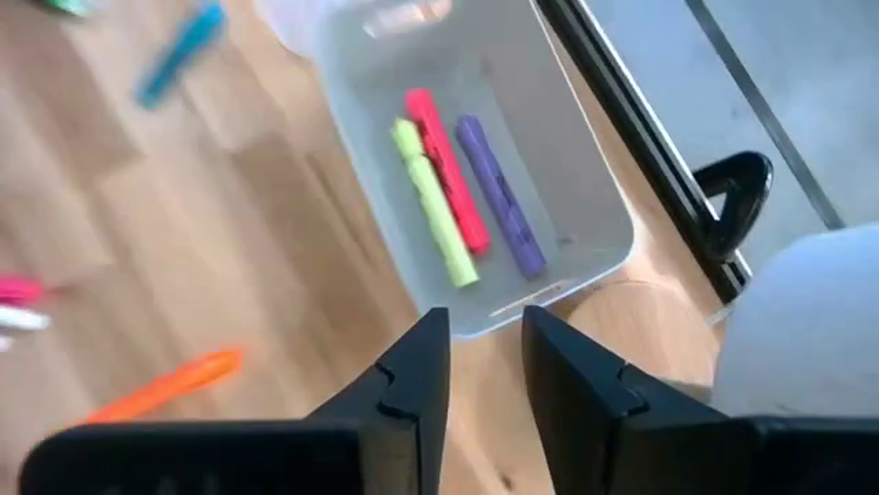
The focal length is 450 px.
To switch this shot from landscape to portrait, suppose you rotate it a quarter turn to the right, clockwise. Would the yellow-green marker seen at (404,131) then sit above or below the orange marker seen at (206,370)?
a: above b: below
b

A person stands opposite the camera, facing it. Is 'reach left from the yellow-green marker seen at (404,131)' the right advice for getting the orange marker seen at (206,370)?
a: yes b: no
b

